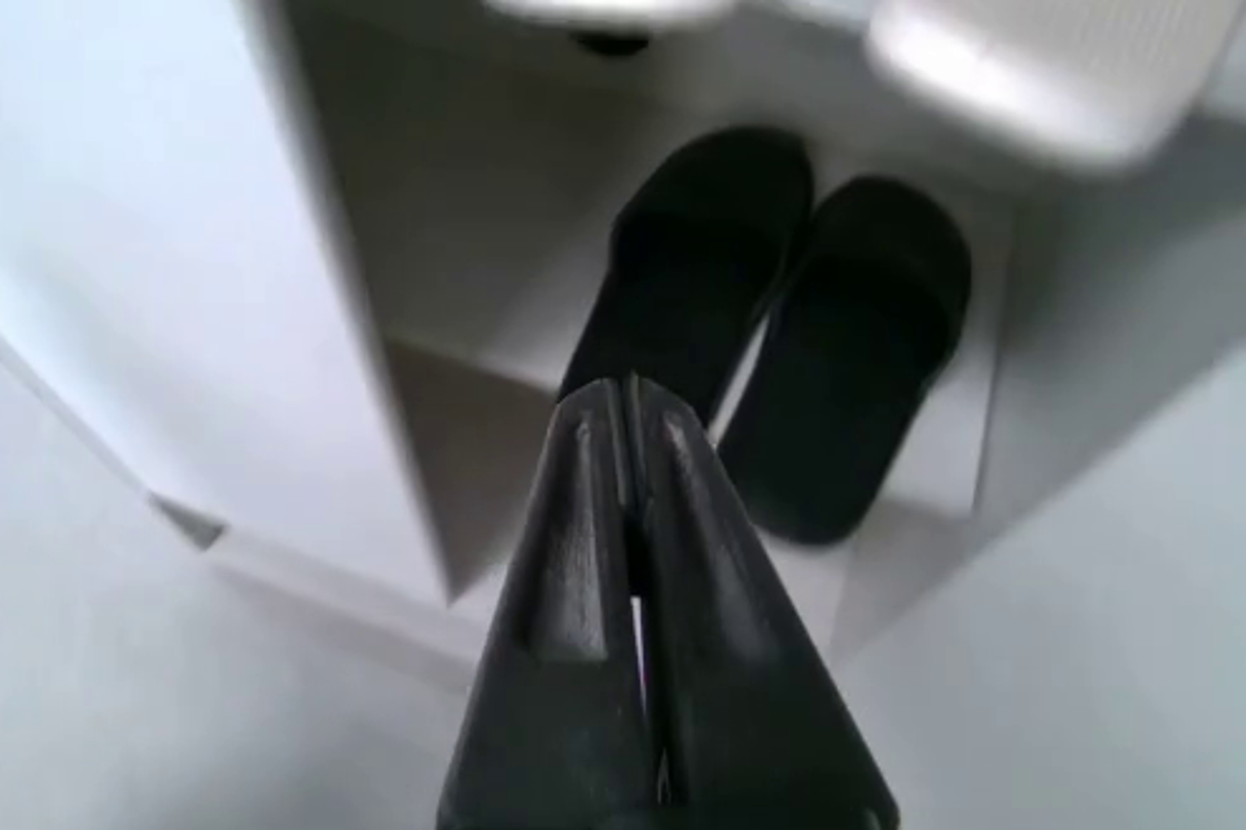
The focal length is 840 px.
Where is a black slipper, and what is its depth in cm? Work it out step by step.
Location: (866, 316)
Edges: (769, 328), (921, 396)
Span in the image = √((921 - 769)² + (396 - 328)²) = 167 px
True span ≈ 8.6 cm
Distance from the camera = focal length · true span / span in the image = 840 · 8.6 / 167 = 43.3 cm
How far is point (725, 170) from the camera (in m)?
0.477
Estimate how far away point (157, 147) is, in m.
0.290
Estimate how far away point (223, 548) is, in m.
0.805
